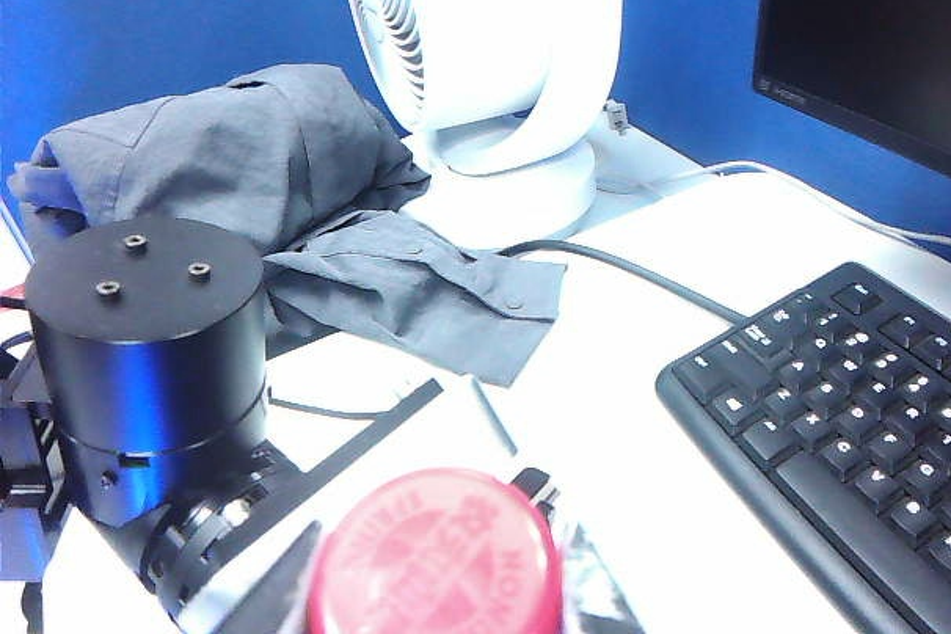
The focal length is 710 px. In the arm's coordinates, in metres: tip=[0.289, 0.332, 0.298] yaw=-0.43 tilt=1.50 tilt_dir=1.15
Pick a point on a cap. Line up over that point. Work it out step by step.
Cap: at (433, 553)
Going straight down, the gripper lands at: (444, 532)
Gap right in the picture ≈ 0.001 m
Gap up in the picture ≈ -0.009 m
Picture right, in the arm's axes = (cos(yaw), sin(yaw)) = (cos(-0.43), sin(-0.43)) = (0.909, -0.417)
Picture up, in the arm's axes = (-sin(yaw), cos(yaw)) = (0.417, 0.909)
Move = gap right * picture right + gap up * picture up = 0.001 * (0.909, -0.417) + (-0.009) * (0.417, 0.909) = (-0.003, -0.009) m
Goal = tip + move = (0.289, 0.332) + (-0.003, -0.009) = (0.286, 0.323) m
Length of the move = sqrt((-0.003)^2 + (-0.009)^2) = 0.009 m
Lined up before the move (within 0.02 m)? 0.009 < 0.02, so yes
